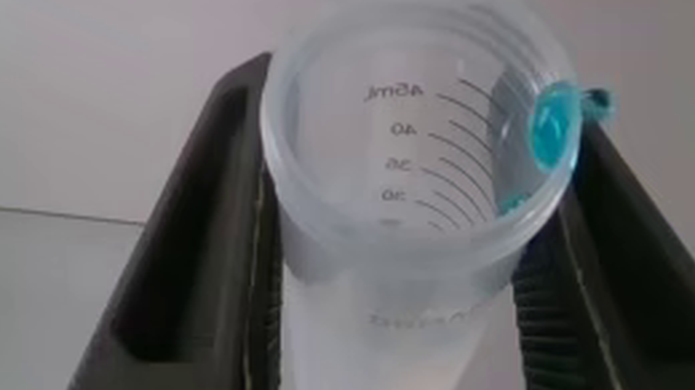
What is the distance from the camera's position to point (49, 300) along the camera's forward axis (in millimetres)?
1168

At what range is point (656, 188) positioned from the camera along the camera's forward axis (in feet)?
3.216

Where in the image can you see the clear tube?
(407, 223)

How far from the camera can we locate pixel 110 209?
113.7 cm

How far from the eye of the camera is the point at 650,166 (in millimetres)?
962

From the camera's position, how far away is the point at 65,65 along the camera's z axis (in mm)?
991

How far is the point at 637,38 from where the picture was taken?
86.6 cm

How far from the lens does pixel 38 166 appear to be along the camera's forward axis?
43.59 inches

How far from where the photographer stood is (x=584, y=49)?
0.882 meters
